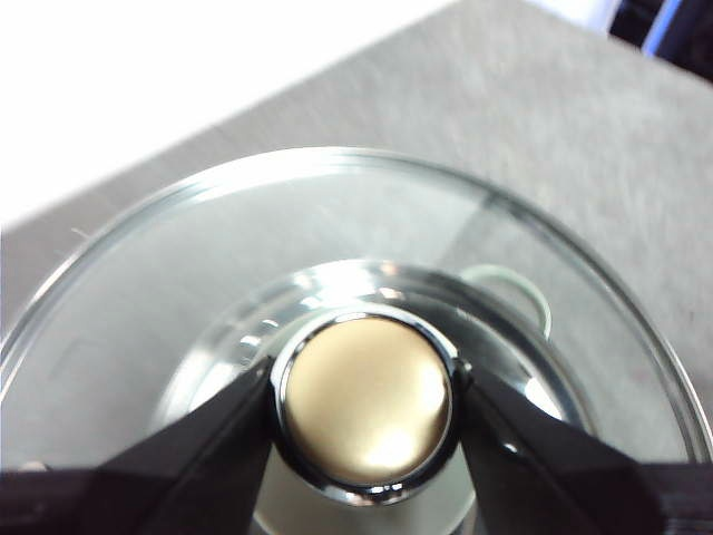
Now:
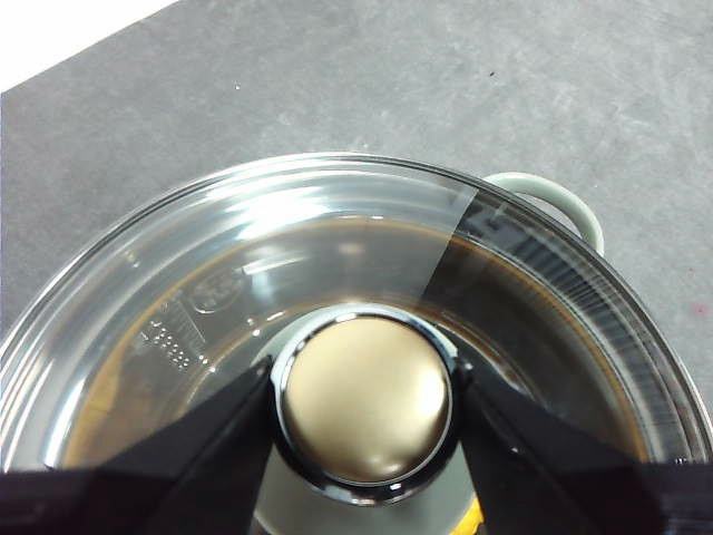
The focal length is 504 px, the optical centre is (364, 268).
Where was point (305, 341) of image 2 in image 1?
moved
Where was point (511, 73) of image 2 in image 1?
[503, 178]
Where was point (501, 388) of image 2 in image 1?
on the gripper
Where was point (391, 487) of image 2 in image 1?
moved
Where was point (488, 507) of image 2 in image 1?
on the gripper
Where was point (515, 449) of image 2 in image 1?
on the gripper
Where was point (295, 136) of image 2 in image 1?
[331, 221]
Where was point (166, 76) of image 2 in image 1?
hidden
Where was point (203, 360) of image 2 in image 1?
hidden
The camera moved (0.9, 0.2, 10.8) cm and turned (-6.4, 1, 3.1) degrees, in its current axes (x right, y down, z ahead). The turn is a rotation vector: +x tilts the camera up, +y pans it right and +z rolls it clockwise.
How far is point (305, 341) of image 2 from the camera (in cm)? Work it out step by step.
In image 1: it moved, so can't triangulate
Depth by eye ≈ 11.3 cm
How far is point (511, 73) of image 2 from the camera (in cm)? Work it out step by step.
In image 1: (503, 178)
Lens distortion: small
With the camera's turn undone = (503, 178) rotated by (6.4, -1, -3.1) degrees = (491, 112)
Disparity in y = 112 - 73 = 39 px
Pixels from centre = 112 - 268 = -156 px
Depth = (focal length · move down - pixels from centre · move ahead) / disparity = (504 · 0.2 - (-156) · 10.8) / 39 = (100.8 - (-1684.8)) / 39 = 1785.6 / 39 = 45.8 cm
